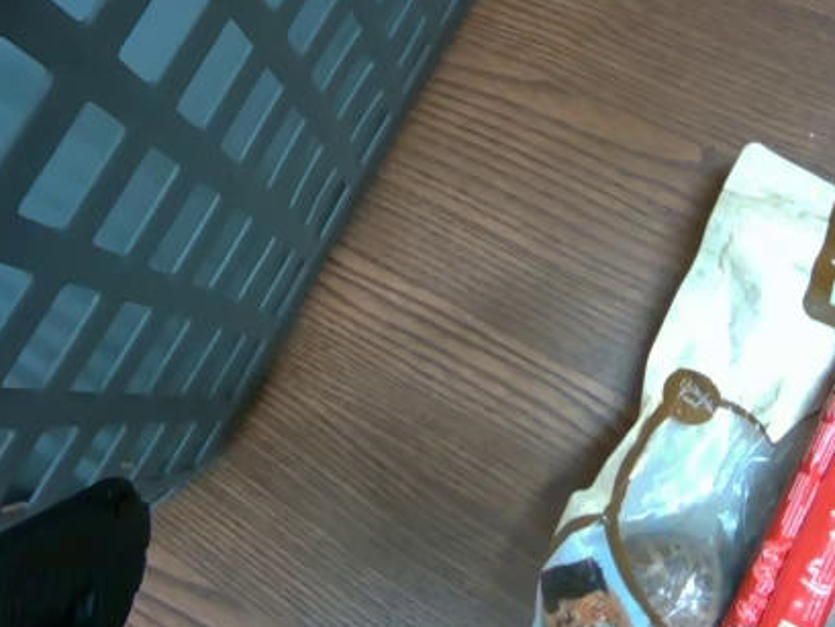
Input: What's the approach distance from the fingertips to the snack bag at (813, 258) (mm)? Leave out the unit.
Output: 186
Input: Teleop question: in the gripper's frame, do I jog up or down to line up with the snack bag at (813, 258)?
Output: down
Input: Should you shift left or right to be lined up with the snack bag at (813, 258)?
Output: right
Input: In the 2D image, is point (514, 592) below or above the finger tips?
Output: below
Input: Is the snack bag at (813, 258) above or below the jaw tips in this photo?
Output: above
